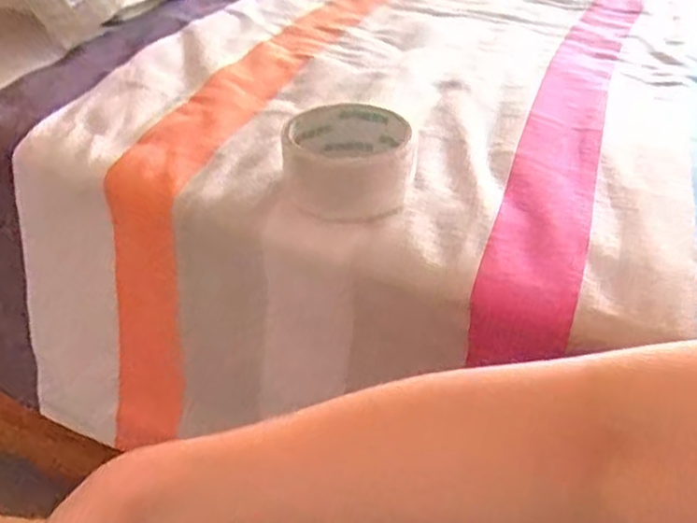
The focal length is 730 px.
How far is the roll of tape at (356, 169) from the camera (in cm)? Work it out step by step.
Edge pixels: (281, 156), (415, 156)
Actual span ≈ 8.9 cm
Span in the image = 415 - 281 = 134 px
Distance = focal length * actual span / span in the image = 730 * 8.9 / 134 = 48.5 cm
